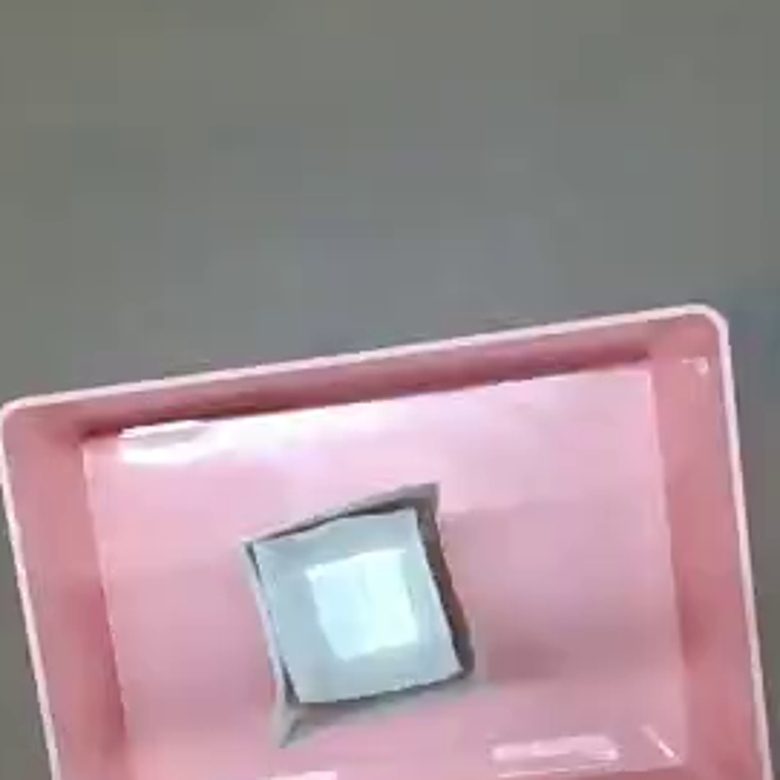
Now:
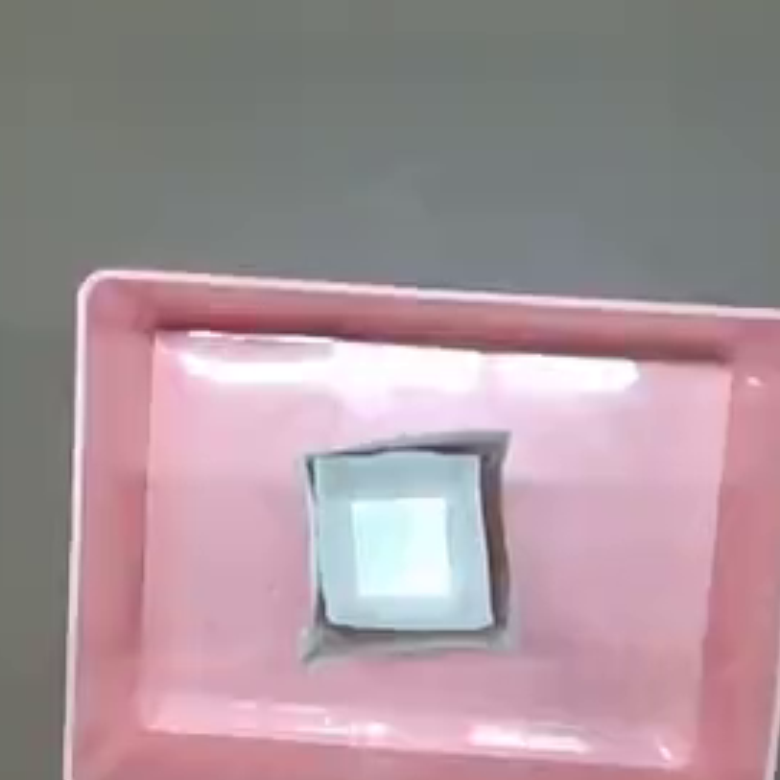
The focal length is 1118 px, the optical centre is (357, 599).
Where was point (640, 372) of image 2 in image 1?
[561, 386]
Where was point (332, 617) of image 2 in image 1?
[301, 696]
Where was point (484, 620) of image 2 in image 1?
[452, 668]
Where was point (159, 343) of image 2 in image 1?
[86, 454]
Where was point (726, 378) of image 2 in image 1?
[645, 376]
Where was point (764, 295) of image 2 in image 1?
[663, 291]
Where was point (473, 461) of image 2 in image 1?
[409, 515]
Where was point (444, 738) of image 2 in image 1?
out of view
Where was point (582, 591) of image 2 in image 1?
[548, 612]
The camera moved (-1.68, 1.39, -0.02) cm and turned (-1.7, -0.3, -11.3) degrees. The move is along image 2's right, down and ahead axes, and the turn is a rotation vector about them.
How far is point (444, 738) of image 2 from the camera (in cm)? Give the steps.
Match in image 1: out of view, so can't triangulate
Estimated depth ≈ 60.0 cm
